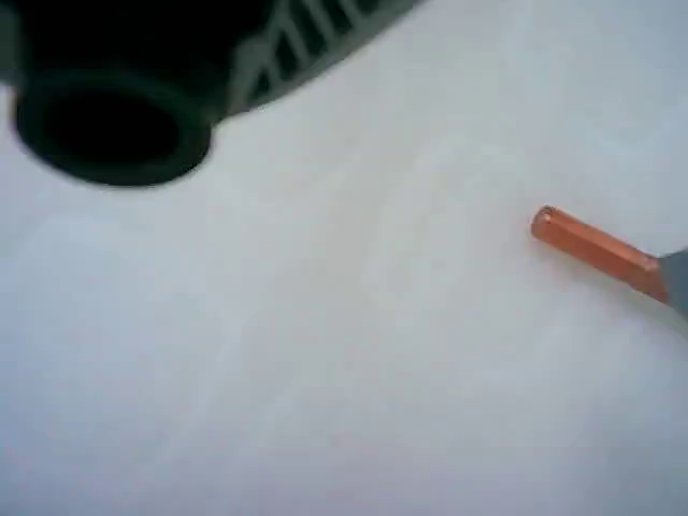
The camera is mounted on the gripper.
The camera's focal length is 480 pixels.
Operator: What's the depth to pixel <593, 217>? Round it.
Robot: 25 centimeters.
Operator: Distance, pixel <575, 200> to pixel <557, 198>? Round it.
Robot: 1 centimeter.
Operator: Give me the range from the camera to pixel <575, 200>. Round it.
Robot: 25 centimeters.
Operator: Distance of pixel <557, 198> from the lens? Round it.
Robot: 25 centimeters.
